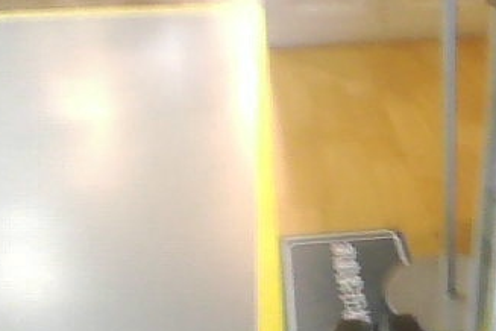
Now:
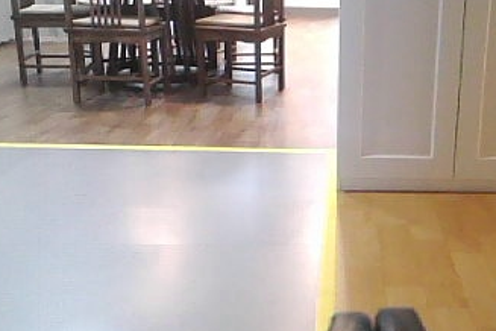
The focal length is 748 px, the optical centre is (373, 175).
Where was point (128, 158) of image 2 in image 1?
[37, 28]
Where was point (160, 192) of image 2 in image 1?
[77, 62]
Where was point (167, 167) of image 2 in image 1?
[82, 35]
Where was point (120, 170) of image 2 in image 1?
[31, 42]
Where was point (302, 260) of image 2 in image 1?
[235, 123]
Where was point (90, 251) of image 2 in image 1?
[10, 129]
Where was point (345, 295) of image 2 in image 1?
[283, 158]
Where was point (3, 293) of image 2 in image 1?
out of view
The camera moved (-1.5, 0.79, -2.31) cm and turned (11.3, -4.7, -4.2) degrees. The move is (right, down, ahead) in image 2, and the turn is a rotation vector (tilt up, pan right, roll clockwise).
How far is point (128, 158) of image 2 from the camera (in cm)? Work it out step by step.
Match in image 1: (37, 28)
Lens distortion: small
Without the rotation = (37, 28) rotated by (-11.3, 4.7, 4.2) degrees = (120, 159)
Parallax in x = 120 - 128 = -8 px, too small to triangulate
Depth by eye ≈ 323.9 cm
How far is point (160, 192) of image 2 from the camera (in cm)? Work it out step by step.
Match in image 1: (77, 62)
Lens distortion: small
Without the rotation = (77, 62) rotated by (-11.3, 4.7, 4.2) degrees = (152, 193)
Parallax in x = 152 - 160 = -8 px, too small to triangulate
Depth by eye ≈ 287.1 cm
